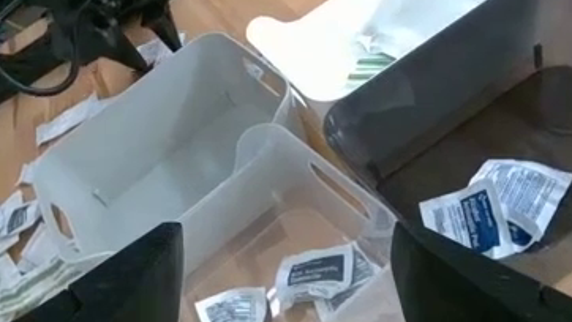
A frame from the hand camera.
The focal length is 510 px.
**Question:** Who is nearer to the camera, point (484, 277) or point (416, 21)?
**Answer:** point (484, 277)

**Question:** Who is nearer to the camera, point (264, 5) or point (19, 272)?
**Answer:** point (19, 272)

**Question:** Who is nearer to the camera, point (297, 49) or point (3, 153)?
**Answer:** point (297, 49)

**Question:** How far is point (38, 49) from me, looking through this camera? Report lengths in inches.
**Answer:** 26.4 inches

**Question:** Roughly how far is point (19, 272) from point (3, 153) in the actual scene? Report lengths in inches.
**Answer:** 8.0 inches

